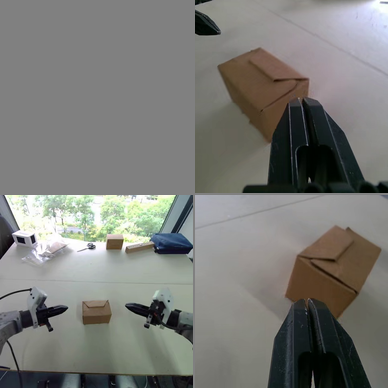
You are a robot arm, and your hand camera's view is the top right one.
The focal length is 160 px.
The box at (262, 90) sits 16.7 cm from the camera.
Seen from the camera, pixel (249, 56) lies at a depth of 20.9 cm.
The camera is separated from pixel (352, 11) by 42.8 cm.
